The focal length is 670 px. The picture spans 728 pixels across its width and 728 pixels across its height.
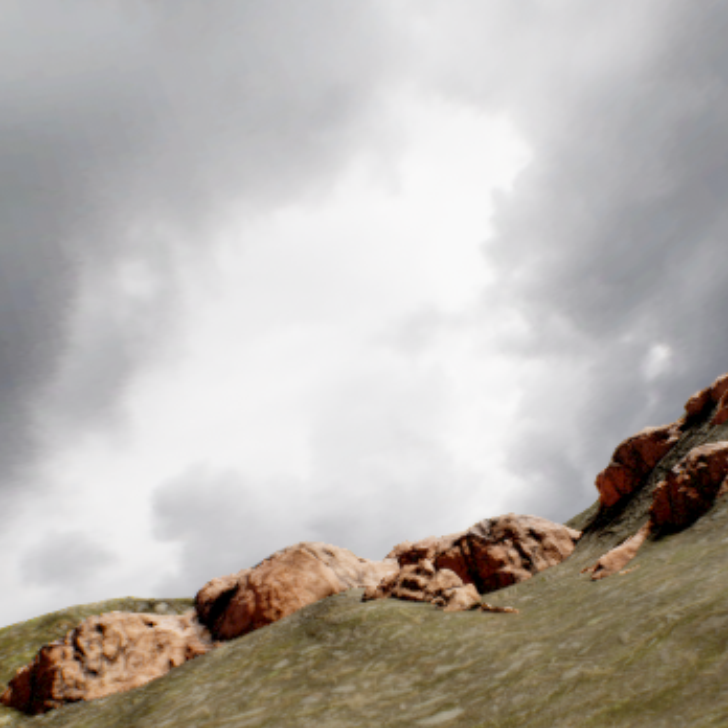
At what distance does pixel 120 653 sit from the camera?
154ft

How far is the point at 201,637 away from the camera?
4730cm

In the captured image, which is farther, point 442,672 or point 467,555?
point 467,555

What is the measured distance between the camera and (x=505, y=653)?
22.0m

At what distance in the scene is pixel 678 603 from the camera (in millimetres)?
17878

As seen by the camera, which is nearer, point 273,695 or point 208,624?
point 273,695

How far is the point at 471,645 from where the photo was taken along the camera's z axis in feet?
79.8

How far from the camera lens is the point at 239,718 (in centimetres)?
2403

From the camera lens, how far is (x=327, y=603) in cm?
3999

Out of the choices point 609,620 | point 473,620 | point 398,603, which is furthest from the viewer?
point 398,603

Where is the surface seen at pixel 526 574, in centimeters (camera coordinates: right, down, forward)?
(1038, 1356, 4003)

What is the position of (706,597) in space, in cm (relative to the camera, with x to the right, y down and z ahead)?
(973, 665, 1708)

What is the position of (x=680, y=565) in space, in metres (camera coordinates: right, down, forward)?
(12.15, 7.76, 23.31)

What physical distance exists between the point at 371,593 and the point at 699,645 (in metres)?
25.8

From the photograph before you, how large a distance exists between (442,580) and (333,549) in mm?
40138

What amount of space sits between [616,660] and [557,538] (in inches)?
1086

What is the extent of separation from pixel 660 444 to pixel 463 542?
1501 cm

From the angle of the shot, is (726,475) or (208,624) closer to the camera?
(726,475)

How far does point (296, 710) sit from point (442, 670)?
5468 millimetres

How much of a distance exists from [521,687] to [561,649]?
282cm

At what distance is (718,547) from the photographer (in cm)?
2286

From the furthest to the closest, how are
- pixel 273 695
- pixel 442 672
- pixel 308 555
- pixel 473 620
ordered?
pixel 308 555, pixel 473 620, pixel 273 695, pixel 442 672

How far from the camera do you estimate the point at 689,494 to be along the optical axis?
29.8 m
